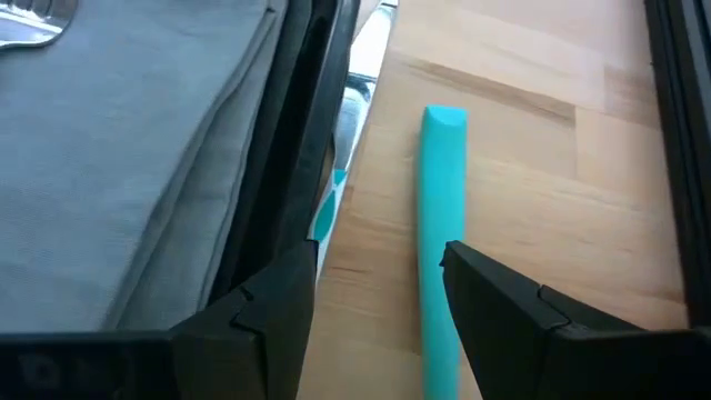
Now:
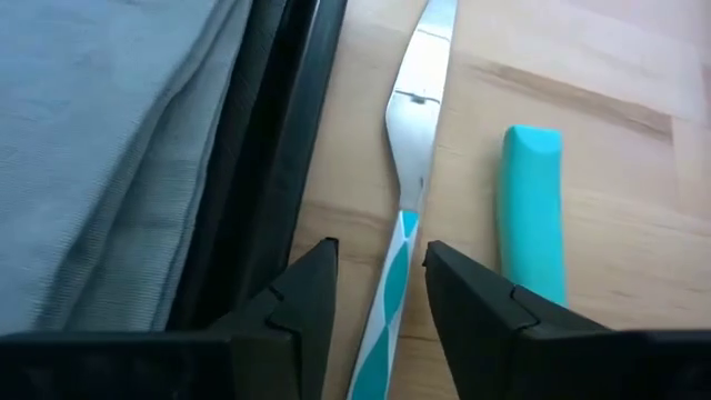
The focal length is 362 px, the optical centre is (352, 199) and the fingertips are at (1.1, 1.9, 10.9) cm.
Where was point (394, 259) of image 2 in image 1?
[324, 204]
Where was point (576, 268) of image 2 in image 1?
[484, 223]
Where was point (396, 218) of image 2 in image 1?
[329, 175]
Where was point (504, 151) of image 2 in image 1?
[422, 126]
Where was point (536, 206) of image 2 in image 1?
[442, 166]
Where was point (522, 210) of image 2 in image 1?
[431, 170]
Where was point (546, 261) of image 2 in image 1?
[448, 210]
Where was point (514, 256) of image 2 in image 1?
[425, 210]
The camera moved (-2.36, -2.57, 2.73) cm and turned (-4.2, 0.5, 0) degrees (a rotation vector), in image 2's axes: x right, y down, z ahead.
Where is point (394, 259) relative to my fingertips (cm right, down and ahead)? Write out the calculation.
In image 1: (324, 204)
Lens distortion: small
Without the rotation = (324, 204) rotated by (4.2, -0.5, 0) degrees = (321, 177)
Parallax in y = 177 - 259 = -82 px
Pixels from centre = 177 - 199 = -22 px
Depth = (focal length * move down - pixels from centre * move ahead) / parallax = (362 * (-2.57) - (-22) * 2.73) / (-82) = (-930.34 - (-60.06)) / (-82) = -870.28 / (-82) = 10.6 cm
Right of the camera = (x - centre x) * depth / focal length = (394 - 352) * 10.6 / 362 = 1.2 cm
Down from the camera = (y - centre y) * depth / focal length = (259 - 199) * 10.6 / 362 = 1.8 cm
Offset = (right, down, depth) - fingertips = (1.2, 1.8, 10.6) - (1.1, 1.9, 10.9) = (0.1, -0.1, -0.3) cm
Between the fingers? yes
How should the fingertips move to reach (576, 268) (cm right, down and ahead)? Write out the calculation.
In image 1: (484, 223)
Lens distortion: small
Without the rotation = (484, 223) rotated by (4.2, -0.5, 0) degrees = (480, 196)
Parallax in x = 480 - 576 = -96 px
Pixels from centre = 480 - 352 = 128 px
Depth = (focal length * move right - pixels from centre * move ahead) / parallax = (362 * (-2.36) - 128 * 2.73) / (-96) = (-854.32 - 349.44) / (-96) = -1203.76 / (-96) = 12.5 cm
Right of the camera = (x - centre x) * depth / focal length = (576 - 352) * 12.5 / 362 = 7.7 cm
Down from the camera = (y - centre y) * depth / focal length = (268 - 199) * 12.5 / 362 = 2.4 cm
Offset = (right, down, depth) - fingertips = (7.7, 2.4, 12.5) - (1.1, 1.9, 10.9) = (6.6, 0.5, 1.6) cm
Between the fingers? no
